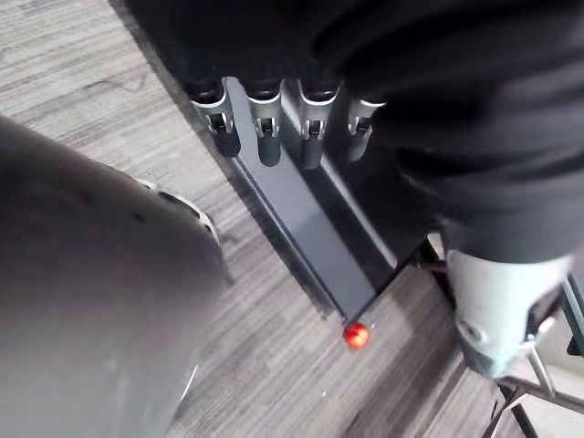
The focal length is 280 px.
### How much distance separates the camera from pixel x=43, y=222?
3.9 inches

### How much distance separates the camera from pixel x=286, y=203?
20.9 inches

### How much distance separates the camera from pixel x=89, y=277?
4.4 inches

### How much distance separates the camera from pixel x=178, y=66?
3.3 inches

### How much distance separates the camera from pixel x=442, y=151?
2.4 inches

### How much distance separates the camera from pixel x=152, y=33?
2.9 inches

